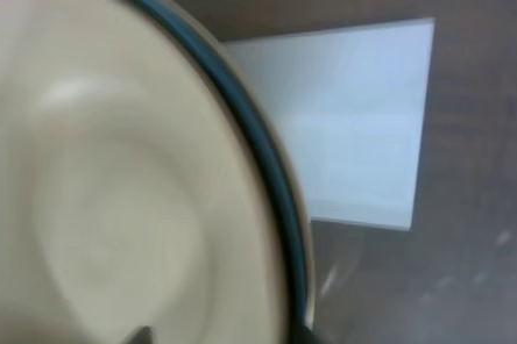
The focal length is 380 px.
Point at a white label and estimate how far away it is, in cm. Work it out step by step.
Pixel: (356, 128)
Edge pixels: (329, 31), (352, 224)
Size in pixels = √((352 − 329)² + (224 − 31)²) = 194 px
Actual size ≈ 7.6 cm
Distance from the camera = focal length × actual size ÷ size in pixels = 380 × 7.6 ÷ 194 = 14.9 cm
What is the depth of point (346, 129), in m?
0.148
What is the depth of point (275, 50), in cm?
15.3
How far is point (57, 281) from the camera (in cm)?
19.8
